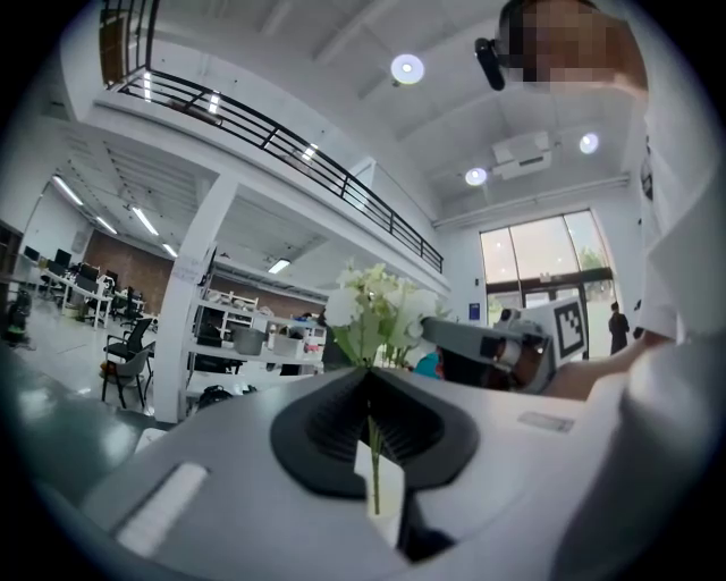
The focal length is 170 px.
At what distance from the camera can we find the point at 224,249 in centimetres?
314.0

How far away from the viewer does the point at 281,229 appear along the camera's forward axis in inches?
103.38

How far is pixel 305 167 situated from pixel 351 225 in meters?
1.272

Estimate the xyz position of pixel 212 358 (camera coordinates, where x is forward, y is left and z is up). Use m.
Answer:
(1.599, 1.875, -0.907)

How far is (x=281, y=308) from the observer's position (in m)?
5.988

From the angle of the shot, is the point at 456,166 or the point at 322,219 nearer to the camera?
the point at 322,219

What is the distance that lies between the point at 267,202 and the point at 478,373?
2206 mm

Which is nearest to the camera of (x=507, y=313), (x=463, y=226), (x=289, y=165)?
(x=507, y=313)

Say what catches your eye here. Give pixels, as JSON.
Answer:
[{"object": "blooms", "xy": [376, 306]}, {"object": "vase", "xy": [385, 491]}]

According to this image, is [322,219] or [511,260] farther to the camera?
[511,260]

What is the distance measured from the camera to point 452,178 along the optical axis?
430.3 centimetres

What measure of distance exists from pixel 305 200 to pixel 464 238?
478.4 cm

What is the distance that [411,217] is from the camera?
4229 mm

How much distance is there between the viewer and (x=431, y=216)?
16.162 ft

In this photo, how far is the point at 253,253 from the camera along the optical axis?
10.671ft

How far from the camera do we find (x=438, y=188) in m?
4.793

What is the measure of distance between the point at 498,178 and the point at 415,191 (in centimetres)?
245.4

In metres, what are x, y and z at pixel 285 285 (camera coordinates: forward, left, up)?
(2.000, 0.983, -0.009)
